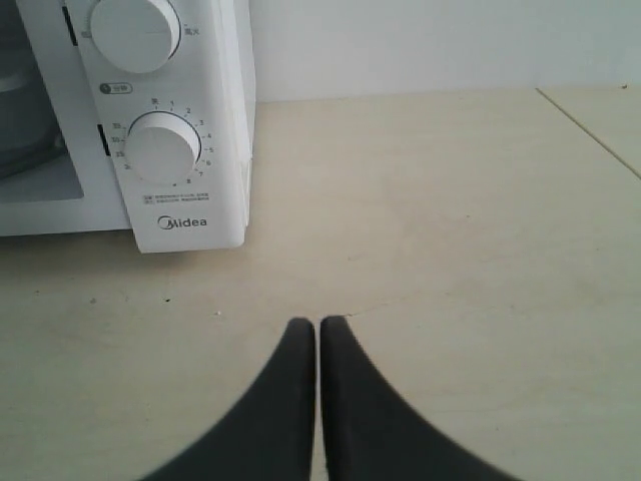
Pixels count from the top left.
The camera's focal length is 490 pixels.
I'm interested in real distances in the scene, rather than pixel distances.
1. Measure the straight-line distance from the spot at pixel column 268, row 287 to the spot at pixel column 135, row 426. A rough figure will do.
13 centimetres
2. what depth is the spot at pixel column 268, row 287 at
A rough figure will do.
38 centimetres
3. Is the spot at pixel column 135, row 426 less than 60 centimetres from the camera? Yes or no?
yes
